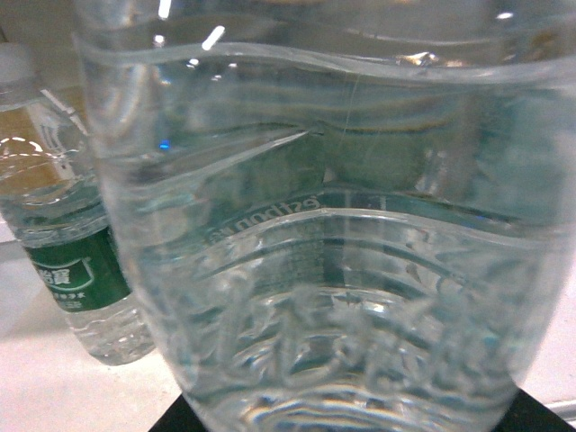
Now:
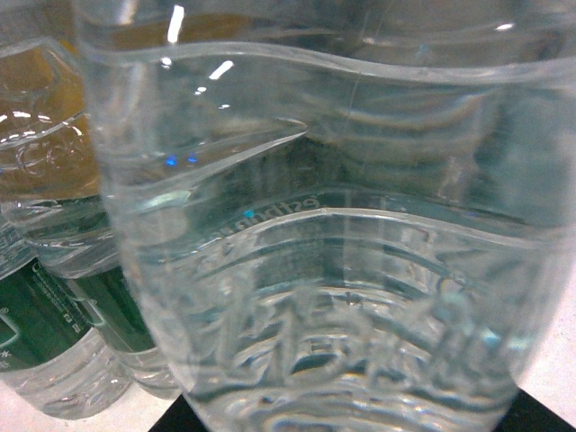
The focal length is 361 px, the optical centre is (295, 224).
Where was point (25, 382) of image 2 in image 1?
[88, 324]
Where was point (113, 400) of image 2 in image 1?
[145, 353]
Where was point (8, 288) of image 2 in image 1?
[93, 244]
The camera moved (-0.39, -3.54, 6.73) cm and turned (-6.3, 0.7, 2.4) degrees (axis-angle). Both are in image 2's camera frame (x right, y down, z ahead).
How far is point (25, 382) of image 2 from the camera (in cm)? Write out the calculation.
Match in image 1: (88, 324)
Lens distortion: small
With the camera's turn undone = (88, 324) rotated by (6.3, -0.7, -2.4) degrees = (91, 291)
Disparity in y = 291 − 382 = -91 px
Pixels from centre = 291 − 224 = 67 px
Depth = (focal length × move down − pixels from centre × move ahead) / disparity = (361 × (-3.54) − 67 × 6.73) / (-91) = (-1277.94 − 450.91) / (-91) = -1728.85 / (-91) = 19.0 cm
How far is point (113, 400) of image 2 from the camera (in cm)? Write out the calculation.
Match in image 1: (145, 353)
Lens distortion: small
With the camera's turn undone = (145, 353) rotated by (6.3, -0.7, -2.4) degrees = (149, 316)
Disparity in y = 316 − 400 = -84 px
Pixels from centre = 316 − 224 = 92 px
Depth = (focal length × move down − pixels from centre × move ahead) / disparity = (361 × (-3.54) − 92 × 6.73) / (-84) = (-1277.94 − 619.16) / (-84) = -1897.1 / (-84) = 22.6 cm
